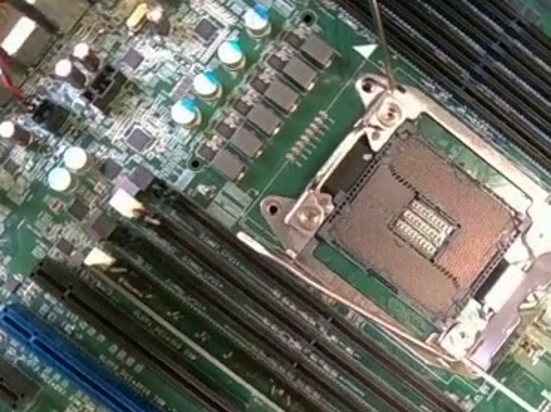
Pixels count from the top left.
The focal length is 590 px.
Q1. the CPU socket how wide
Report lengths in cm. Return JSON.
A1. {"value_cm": 5.8}

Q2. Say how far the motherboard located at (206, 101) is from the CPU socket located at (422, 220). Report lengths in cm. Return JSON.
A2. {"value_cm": 9.0}

